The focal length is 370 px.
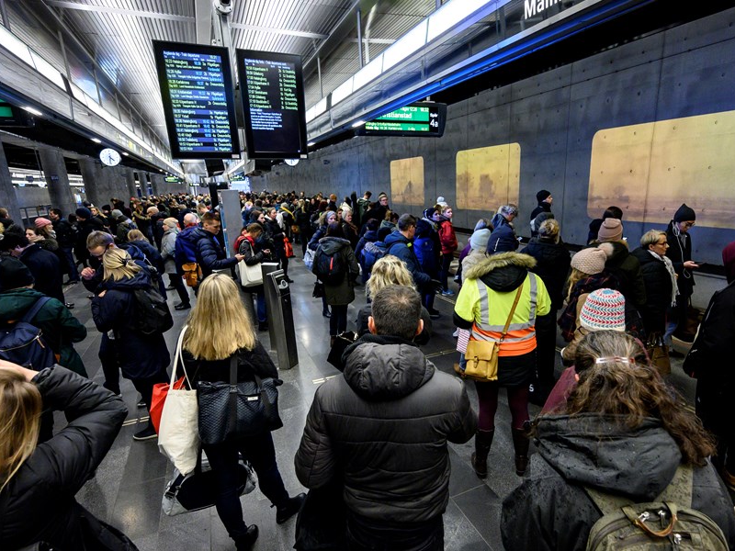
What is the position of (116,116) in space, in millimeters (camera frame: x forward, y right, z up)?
(13673, -8193, 5303)

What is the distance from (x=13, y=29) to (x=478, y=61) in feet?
24.1

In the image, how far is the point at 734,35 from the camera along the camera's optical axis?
4.15 meters

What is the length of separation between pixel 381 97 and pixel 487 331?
4.59 m

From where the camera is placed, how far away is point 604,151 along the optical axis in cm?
593

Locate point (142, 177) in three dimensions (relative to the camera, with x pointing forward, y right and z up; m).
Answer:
(37.84, -20.42, 9.08)

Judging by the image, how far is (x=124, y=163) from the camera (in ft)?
70.1

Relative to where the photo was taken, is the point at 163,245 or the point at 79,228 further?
the point at 79,228

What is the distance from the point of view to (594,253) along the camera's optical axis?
9.38 ft

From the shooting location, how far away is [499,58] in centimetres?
352

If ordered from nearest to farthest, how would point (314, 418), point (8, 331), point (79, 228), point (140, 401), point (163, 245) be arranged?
point (314, 418) → point (8, 331) → point (140, 401) → point (163, 245) → point (79, 228)

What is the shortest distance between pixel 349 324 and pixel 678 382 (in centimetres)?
437

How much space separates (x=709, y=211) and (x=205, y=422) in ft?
20.7

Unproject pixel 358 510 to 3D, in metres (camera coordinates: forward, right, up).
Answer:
(1.53, -0.02, -0.95)

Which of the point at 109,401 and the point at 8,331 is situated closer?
the point at 109,401

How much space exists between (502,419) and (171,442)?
2.71 m

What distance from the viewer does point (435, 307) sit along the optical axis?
21.8 ft

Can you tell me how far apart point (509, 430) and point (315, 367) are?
2.44 meters

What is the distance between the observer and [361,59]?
621cm

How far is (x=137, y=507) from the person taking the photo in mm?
2909

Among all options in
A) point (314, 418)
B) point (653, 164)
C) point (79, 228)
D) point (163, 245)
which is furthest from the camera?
point (79, 228)

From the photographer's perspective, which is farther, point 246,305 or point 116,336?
point 246,305

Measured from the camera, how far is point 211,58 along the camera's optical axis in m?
5.15
